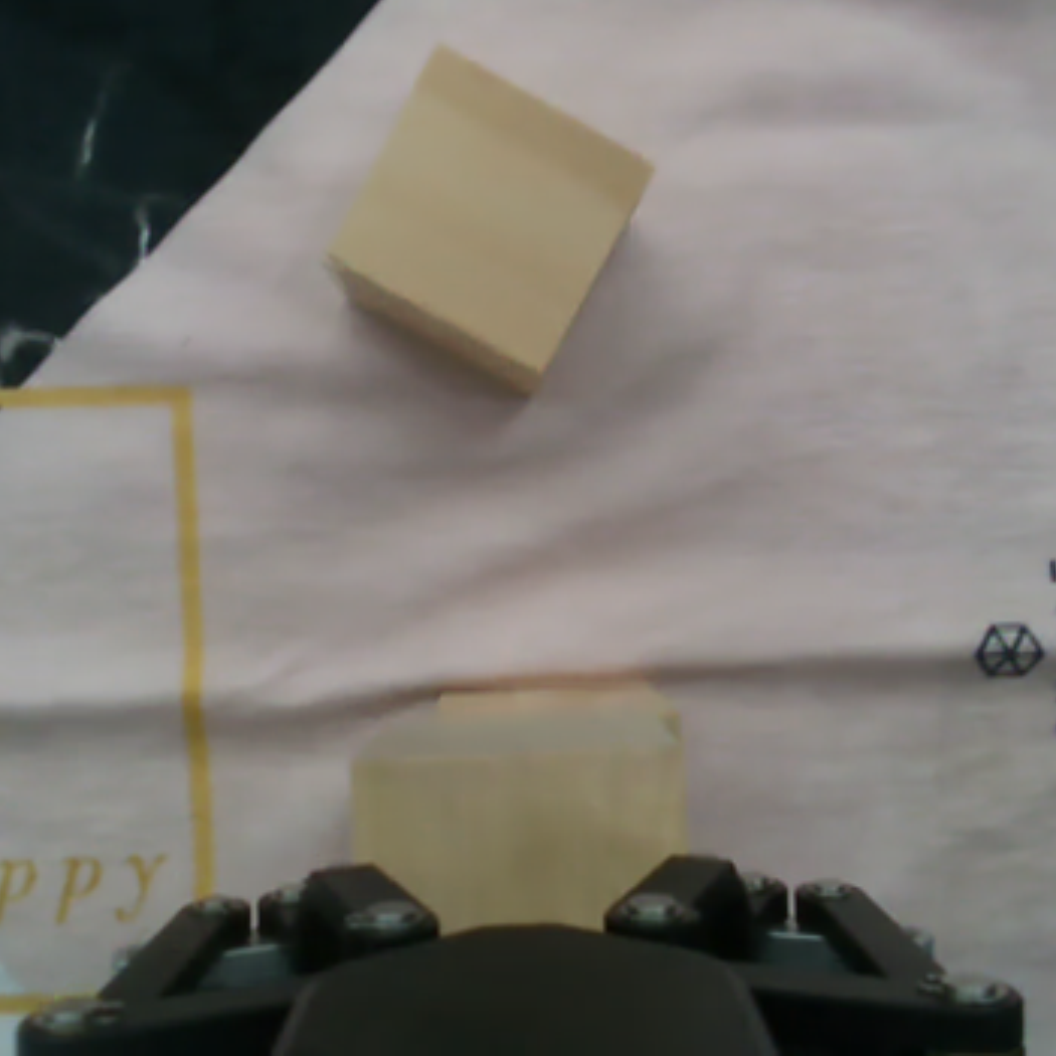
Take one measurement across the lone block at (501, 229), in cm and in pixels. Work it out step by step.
Real size ≈ 5.8 cm
Edges: (379, 163), (594, 279)
Size in the image = √((594 - 379)² + (279 - 163)²) = 244 px
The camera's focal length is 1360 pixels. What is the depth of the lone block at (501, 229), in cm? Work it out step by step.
Depth = focal length × real size / size in the image = 1360 × 5.8 / 244 = 32.3 cm
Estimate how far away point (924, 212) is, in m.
0.389
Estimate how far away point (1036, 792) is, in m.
0.386
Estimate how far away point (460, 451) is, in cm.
38.3
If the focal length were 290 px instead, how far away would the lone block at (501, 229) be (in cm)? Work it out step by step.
Depth = focal length × real size / size in the image = 290 × 5.8 / 244 = 6.9 cm
